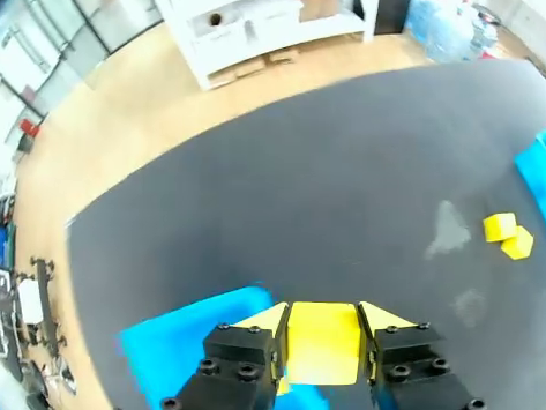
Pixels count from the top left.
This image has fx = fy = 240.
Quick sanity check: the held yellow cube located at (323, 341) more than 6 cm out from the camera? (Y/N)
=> Y
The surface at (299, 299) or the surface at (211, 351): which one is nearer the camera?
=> the surface at (211, 351)
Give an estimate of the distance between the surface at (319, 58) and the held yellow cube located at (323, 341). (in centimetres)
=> 154.8 cm
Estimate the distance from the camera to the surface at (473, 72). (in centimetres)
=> 29.1 cm
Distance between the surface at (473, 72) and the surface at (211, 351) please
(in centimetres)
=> 54.6 cm
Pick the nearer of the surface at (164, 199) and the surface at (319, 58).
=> the surface at (164, 199)
